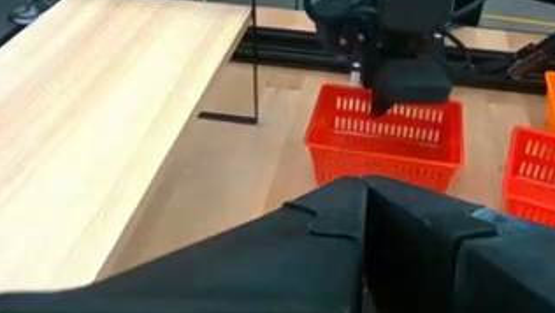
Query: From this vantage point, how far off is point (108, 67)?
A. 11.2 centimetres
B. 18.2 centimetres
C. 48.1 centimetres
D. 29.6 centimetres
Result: C.
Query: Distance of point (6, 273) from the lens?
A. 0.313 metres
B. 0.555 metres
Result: A.
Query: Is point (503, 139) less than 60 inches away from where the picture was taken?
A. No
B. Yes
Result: B.
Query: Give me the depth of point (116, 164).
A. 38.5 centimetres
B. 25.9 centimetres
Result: A.
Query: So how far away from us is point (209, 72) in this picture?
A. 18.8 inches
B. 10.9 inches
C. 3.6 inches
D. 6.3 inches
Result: A.
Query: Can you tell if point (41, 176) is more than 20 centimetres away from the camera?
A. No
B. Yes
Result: B.
